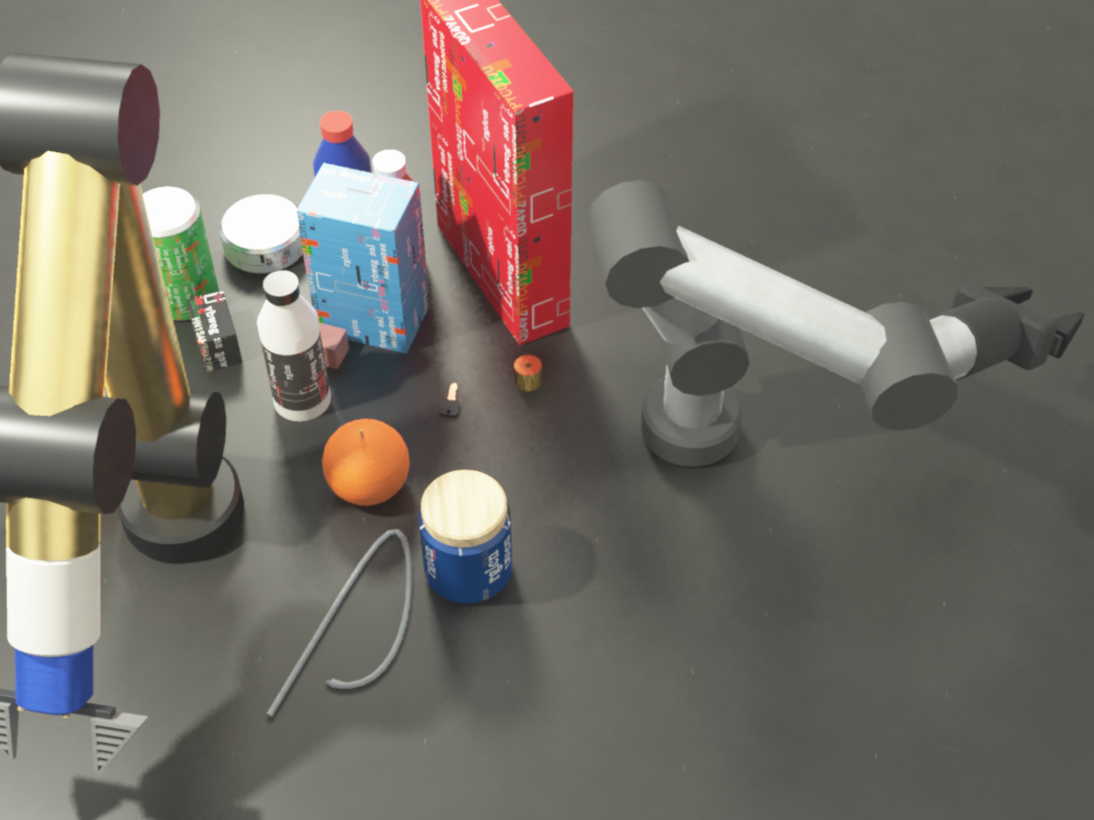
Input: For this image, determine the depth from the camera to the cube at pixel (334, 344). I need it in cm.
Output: 152
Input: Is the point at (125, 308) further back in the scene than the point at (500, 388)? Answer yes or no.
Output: no
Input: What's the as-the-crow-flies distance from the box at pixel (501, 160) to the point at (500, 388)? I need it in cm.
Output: 23
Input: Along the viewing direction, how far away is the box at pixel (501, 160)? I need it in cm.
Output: 140
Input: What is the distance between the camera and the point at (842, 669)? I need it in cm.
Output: 133
